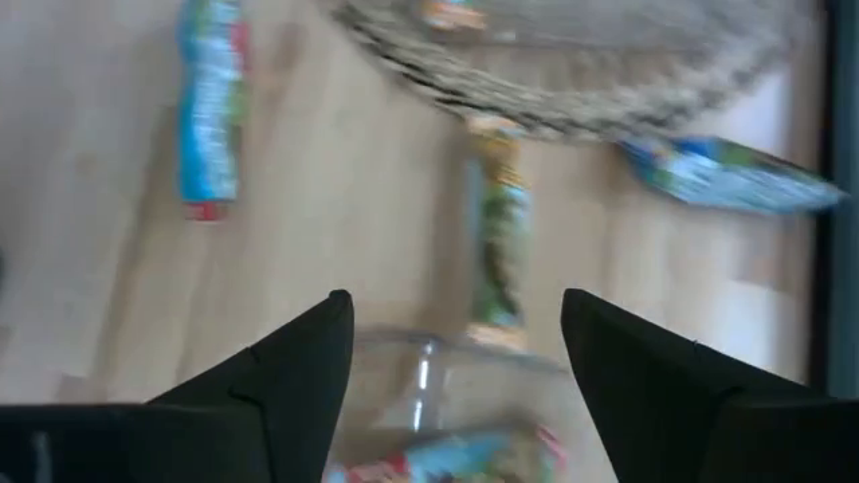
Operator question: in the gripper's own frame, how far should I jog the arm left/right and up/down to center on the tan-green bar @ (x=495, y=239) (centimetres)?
2.7 centimetres to the right, 2.9 centimetres down
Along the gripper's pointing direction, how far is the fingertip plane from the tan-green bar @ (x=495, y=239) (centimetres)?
12.7 centimetres
